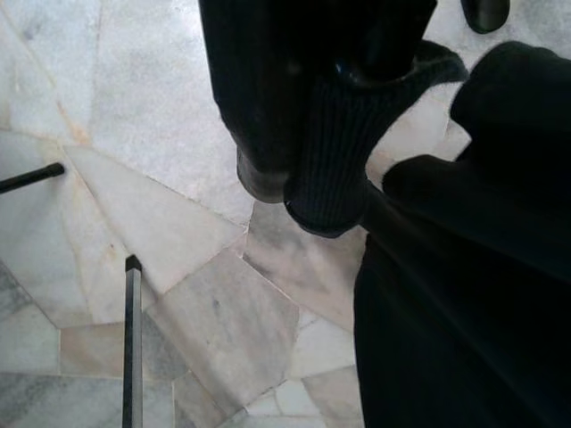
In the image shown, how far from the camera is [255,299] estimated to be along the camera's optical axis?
28.31 inches

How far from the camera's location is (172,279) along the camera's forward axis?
0.712 m

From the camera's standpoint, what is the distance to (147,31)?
602mm

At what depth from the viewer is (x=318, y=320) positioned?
72.9 centimetres

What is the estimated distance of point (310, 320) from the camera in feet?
2.394

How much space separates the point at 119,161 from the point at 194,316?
0.337m

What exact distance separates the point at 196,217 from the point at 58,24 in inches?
15.69

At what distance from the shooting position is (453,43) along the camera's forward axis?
1.929 feet

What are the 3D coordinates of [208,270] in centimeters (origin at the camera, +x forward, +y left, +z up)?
(70.4, 14.9, -9.8)

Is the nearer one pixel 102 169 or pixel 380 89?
pixel 380 89

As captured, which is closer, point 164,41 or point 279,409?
point 164,41

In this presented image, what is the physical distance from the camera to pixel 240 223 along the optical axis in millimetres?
678

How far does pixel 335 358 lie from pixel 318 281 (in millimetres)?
181

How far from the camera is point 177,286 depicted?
71.6 centimetres

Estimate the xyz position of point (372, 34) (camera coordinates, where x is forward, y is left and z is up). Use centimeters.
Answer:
(8.4, -2.1, 4.4)

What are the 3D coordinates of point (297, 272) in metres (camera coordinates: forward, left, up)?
(0.702, -0.026, -0.101)

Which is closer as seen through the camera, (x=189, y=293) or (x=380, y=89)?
(x=380, y=89)

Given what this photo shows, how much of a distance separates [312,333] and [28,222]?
60.1cm

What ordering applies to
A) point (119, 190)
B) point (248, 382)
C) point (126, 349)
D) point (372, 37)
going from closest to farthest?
point (372, 37)
point (126, 349)
point (119, 190)
point (248, 382)

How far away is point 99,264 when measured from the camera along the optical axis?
2.325ft

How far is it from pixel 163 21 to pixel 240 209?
344mm

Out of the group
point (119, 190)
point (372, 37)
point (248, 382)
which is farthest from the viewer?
point (248, 382)

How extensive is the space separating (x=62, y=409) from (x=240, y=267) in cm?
53.9
